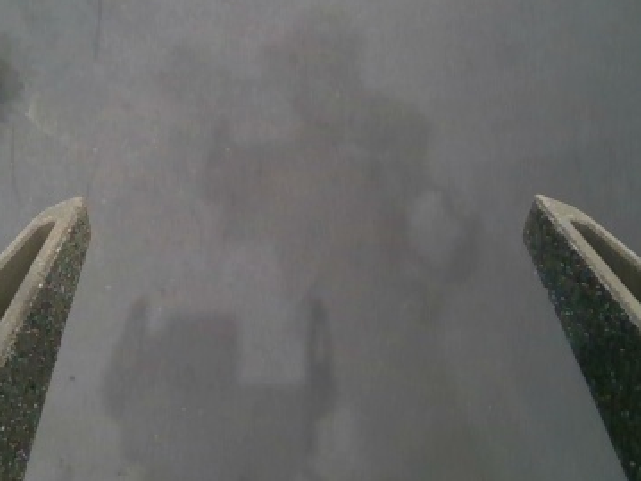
Give me the depth of pixel (111, 160).
32.7 centimeters
Pixel (200, 124): less than 52 centimeters from camera?
yes
Find the depth of pixel (450, 165).
37.0 centimeters
In this picture, how far from the camera is pixel (183, 133)?
33.7 centimeters
How far is pixel (461, 84) from where the picture was taken?
37.8 centimeters
Depth to pixel (581, 240), please.
11.3 centimeters
please estimate depth for pixel (420, 403)
35.0 centimeters
